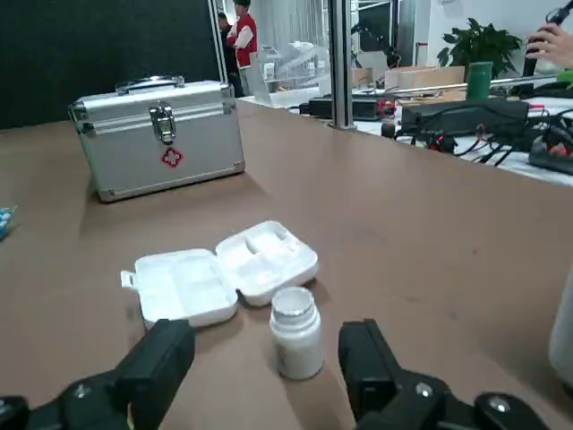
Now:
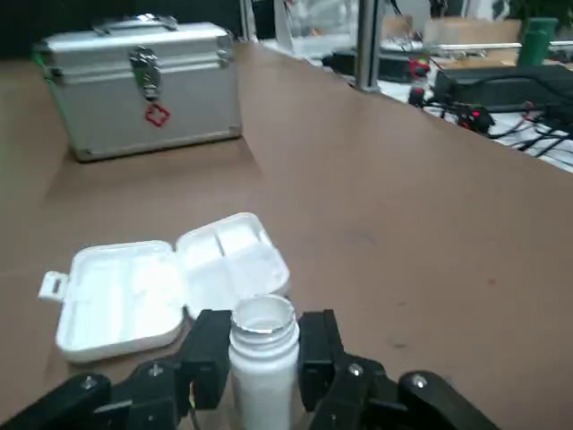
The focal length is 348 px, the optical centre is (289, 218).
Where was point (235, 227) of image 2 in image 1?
[263, 233]
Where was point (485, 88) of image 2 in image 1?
[445, 117]
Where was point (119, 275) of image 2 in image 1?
[174, 275]
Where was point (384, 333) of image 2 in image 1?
[399, 293]
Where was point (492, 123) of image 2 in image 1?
[455, 144]
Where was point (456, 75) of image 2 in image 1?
[419, 110]
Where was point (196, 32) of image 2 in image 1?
[203, 86]
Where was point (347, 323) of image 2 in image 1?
[369, 290]
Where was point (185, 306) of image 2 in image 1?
[238, 289]
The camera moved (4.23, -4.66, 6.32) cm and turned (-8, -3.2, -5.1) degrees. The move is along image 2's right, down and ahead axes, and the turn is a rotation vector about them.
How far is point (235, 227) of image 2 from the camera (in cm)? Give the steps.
Match in image 1: (263, 233)
Lens distortion: small
With the camera's turn undone = (263, 233) rotated by (8, 3.2, 5.1) degrees = (283, 183)
Shift in x = 283 - 235 = 48 px
Pixels from centre = 283 - 289 = -6 px
Depth = (focal length · move right - pixels from centre · move ahead) / shift = (348 · 4.23 - (-6) · 6.32) / 48 = (1472.04 - (-37.92)) / 48 = 1509.96 / 48 = 31.5 cm
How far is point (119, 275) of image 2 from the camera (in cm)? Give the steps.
Match in image 1: (174, 275)
Lens distortion: small
With the camera's turn undone = (174, 275) rotated by (8, 3.2, 5.1) degrees = (194, 216)
Shift in x = 194 - 119 = 75 px
Pixels from centre = 194 - 289 = -95 px
Depth = (focal length · move right - pixels from centre · move ahead) / shift = (348 · 4.23 - (-95) · 6.32) / 75 = (1472.04 - (-600.4)) / 75 = 2072.44 / 75 = 27.6 cm
